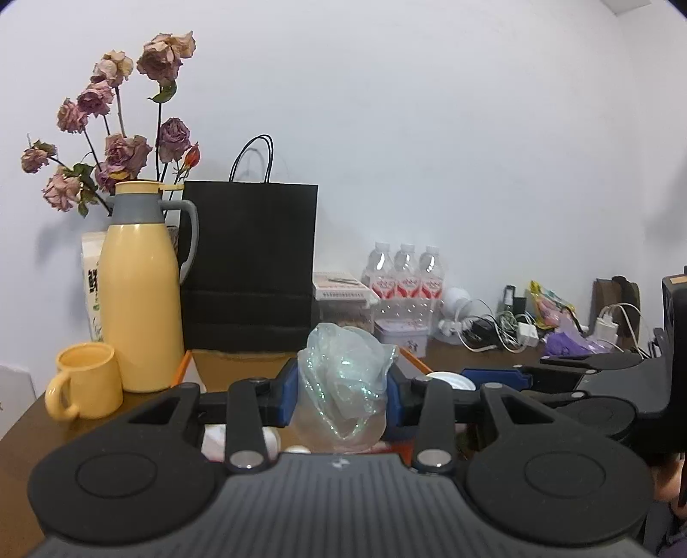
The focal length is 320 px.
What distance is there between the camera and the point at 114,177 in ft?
1.258

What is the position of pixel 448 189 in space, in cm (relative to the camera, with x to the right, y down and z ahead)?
(26.6, -24.2, 74.1)

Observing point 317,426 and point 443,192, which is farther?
point 443,192

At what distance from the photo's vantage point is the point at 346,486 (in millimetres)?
52

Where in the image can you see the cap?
[449, 379]

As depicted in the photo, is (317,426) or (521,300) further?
(521,300)

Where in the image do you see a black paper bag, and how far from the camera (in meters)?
(251, 262), 0.562 meters

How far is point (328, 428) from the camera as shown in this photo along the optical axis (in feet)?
0.412

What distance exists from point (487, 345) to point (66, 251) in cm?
105.9

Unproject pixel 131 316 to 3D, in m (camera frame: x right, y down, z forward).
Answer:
(-0.296, 0.042, 0.382)

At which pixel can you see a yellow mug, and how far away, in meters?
(84,381), 0.299 meters

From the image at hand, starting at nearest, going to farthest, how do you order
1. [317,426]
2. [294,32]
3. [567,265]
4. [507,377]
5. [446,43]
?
[317,426] < [507,377] < [294,32] < [446,43] < [567,265]

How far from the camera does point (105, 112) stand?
1.140 feet

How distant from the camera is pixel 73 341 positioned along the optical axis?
590mm

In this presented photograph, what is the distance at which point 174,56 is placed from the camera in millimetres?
298

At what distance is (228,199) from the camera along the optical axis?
539 mm

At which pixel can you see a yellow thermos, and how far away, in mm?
[140,292], 385 mm

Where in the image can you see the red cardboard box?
(411,365)

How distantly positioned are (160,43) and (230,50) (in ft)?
1.190

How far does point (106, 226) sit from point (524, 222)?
109.0 centimetres

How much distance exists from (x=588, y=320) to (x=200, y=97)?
4.738ft

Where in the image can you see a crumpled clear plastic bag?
[343, 381]

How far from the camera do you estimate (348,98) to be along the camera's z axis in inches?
25.28
